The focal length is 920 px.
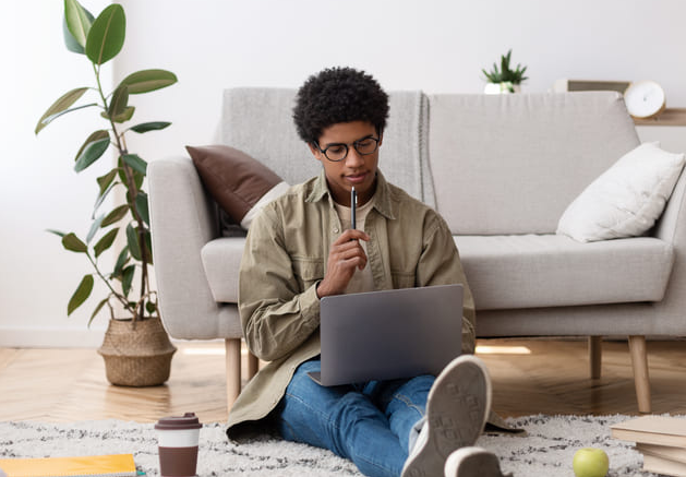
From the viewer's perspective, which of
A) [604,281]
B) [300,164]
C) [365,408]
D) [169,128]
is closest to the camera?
[365,408]

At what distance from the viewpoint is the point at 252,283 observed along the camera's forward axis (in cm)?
208

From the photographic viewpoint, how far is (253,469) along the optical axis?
1894 mm

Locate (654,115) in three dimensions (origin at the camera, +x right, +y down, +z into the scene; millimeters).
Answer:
(1306, -516, 3823)

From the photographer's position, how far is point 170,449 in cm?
171

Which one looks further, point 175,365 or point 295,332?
point 175,365

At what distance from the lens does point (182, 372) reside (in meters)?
3.33

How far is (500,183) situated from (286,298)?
4.15 feet

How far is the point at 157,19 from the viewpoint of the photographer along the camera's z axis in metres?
3.96

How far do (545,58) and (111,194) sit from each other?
198cm

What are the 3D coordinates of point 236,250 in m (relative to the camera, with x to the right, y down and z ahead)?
(-0.28, 0.03, 2.44)

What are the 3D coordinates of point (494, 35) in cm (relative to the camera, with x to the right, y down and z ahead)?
(67, -90, 405)

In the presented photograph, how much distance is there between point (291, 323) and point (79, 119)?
7.24ft

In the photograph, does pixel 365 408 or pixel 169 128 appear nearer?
pixel 365 408

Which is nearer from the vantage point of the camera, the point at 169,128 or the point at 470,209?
the point at 470,209

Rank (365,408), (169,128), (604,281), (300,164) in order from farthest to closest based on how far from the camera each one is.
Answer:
(169,128), (300,164), (604,281), (365,408)

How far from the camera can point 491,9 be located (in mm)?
4042

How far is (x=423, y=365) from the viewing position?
1.91 m

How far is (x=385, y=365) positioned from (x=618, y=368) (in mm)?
1769

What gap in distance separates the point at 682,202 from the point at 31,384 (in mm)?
2127

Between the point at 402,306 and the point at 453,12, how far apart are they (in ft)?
8.16

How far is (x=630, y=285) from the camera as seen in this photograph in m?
2.48

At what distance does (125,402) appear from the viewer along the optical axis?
2.79m
